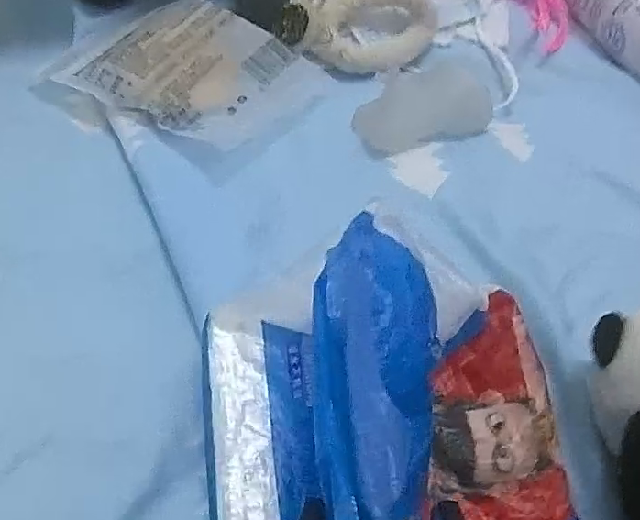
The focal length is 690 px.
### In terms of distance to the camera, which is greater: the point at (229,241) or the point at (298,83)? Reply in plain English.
Farther: the point at (298,83)

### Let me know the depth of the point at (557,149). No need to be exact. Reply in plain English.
Somewhere near 297 millimetres.

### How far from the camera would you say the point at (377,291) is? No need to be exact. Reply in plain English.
162 millimetres.

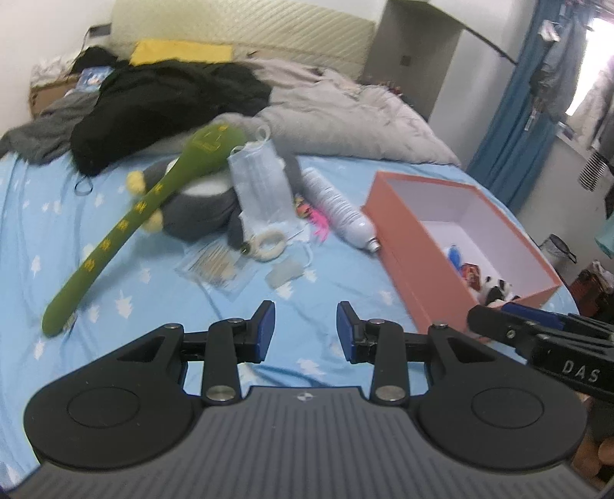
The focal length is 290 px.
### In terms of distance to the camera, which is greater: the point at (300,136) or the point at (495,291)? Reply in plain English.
Farther: the point at (300,136)

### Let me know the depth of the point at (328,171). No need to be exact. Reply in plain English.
Somewhere near 722 millimetres.

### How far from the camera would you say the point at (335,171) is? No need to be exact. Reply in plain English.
731 millimetres.

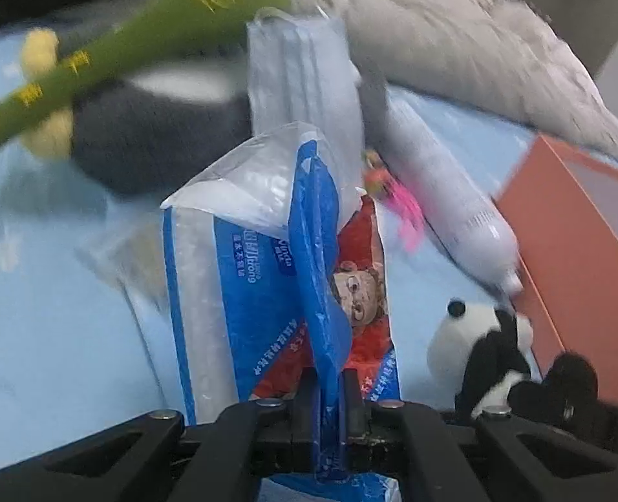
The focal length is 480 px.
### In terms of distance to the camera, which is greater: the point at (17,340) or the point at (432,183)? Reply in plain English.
Farther: the point at (432,183)

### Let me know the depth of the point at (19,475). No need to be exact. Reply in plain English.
Somewhere near 63 millimetres.

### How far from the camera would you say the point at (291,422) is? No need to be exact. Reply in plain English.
103 millimetres.

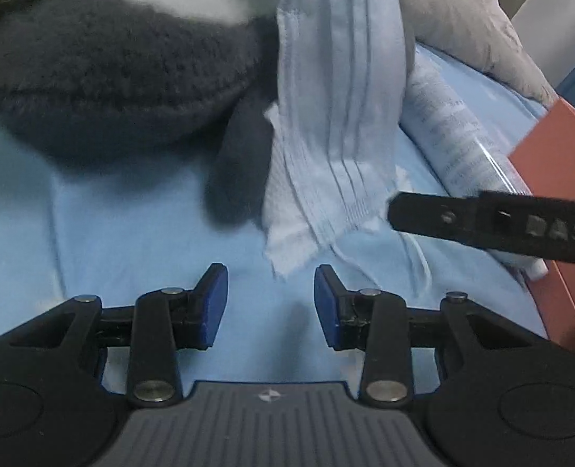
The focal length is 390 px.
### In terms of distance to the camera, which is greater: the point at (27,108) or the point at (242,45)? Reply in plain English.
Farther: the point at (242,45)

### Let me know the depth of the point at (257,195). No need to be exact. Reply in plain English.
Somewhere near 185 millimetres.

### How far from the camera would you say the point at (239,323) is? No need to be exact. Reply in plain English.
163 millimetres.

